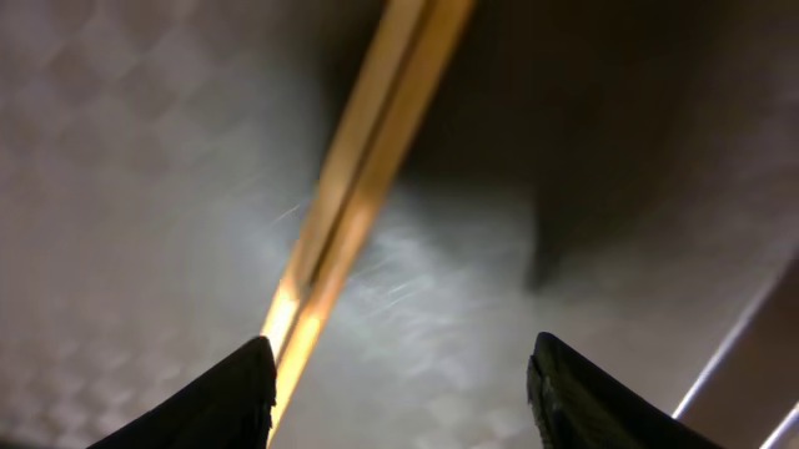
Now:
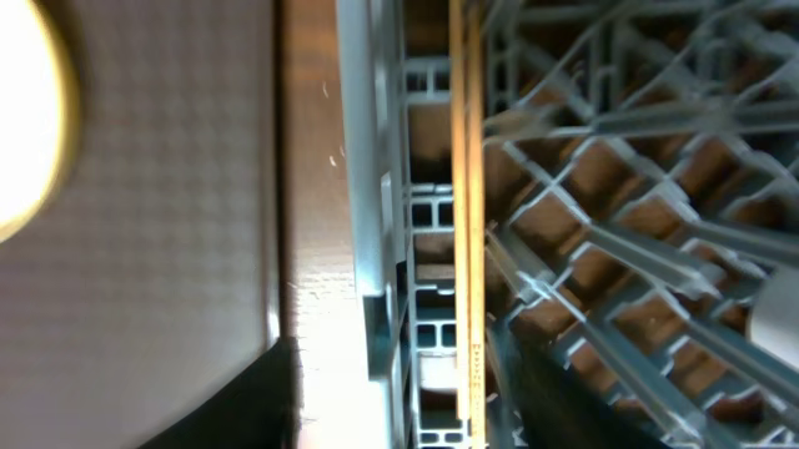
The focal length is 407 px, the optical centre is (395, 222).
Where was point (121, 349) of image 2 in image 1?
[409, 211]
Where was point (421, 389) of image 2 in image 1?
out of view
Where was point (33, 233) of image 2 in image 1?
out of view
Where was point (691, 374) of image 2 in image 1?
out of view
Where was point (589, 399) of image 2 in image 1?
on the gripper
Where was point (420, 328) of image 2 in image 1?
out of view
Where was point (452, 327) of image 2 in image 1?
out of view
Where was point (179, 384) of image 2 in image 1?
[519, 309]
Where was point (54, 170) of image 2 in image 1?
out of view
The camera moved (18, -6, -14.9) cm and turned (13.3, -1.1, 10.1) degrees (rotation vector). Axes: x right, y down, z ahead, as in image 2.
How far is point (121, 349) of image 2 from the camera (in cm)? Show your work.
In image 1: (409, 211)
Lens distortion: small
Corrected for the turn = (409, 211) rotated by (-13.3, 1.1, -10.1) degrees = (423, 303)
Shift in x = 423 − 121 = 302 px
Pixels from centre = 423 − 395 = 28 px
Depth = (focal length × move right − pixels from centre × move ahead) / shift = (407 × 18 − 28 × (-14.9)) / 302 = (7326 − (-417.2)) / 302 = 7743.2 / 302 = 25.6 cm
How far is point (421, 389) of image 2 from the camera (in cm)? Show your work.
In image 1: out of view, so can't triangulate
Depth by eye ≈ 24.4 cm
